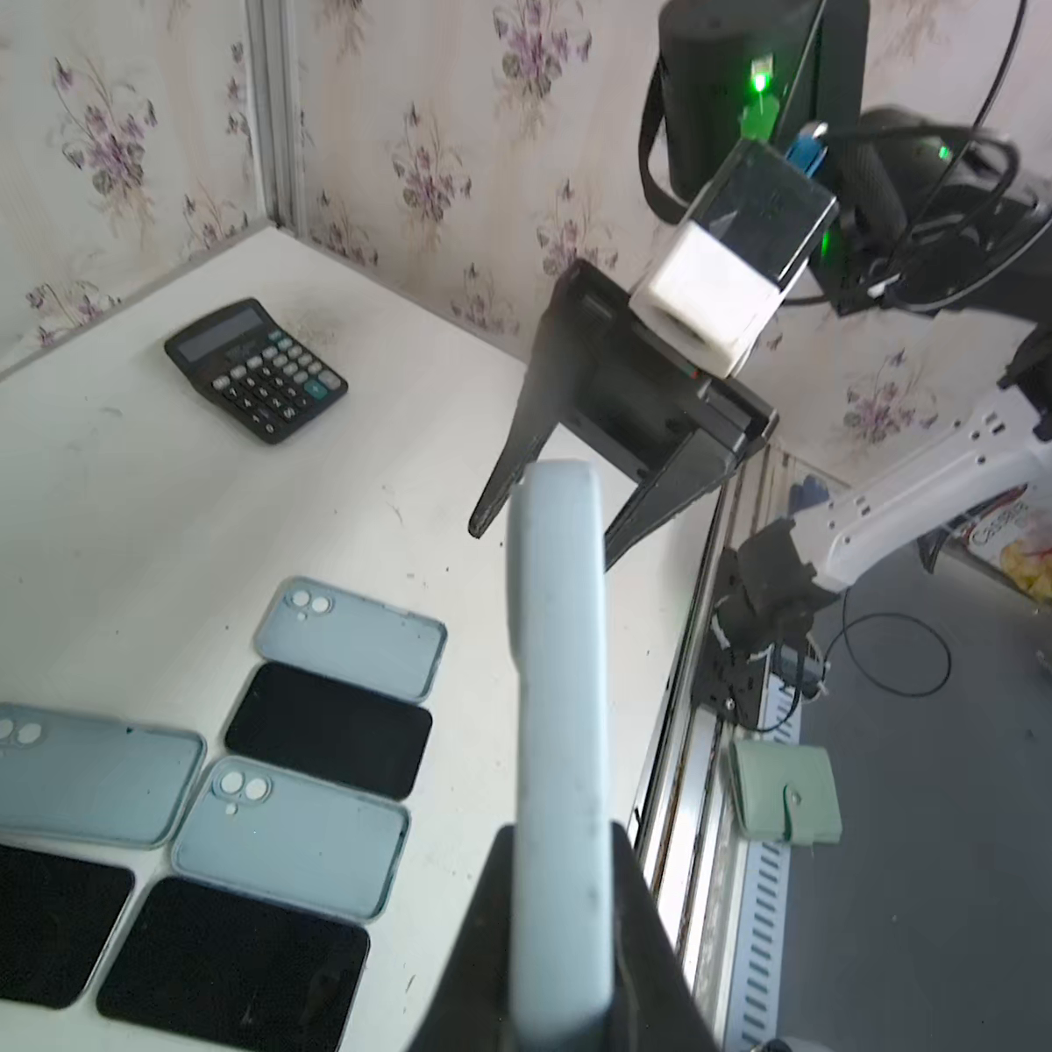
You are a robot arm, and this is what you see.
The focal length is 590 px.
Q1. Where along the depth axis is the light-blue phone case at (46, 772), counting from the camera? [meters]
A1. 0.411 meters.

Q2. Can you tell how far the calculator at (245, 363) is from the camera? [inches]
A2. 25.0 inches.

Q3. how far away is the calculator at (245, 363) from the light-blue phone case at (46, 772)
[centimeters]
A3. 39.1 centimeters.

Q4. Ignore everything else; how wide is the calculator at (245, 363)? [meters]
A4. 0.152 meters.

